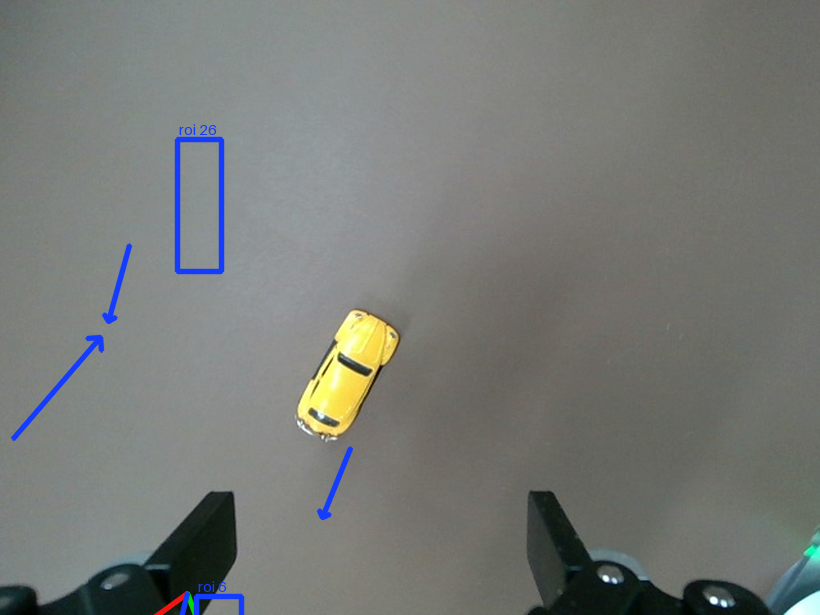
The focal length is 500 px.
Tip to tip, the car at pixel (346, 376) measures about 11cm.
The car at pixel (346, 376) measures 4cm across.
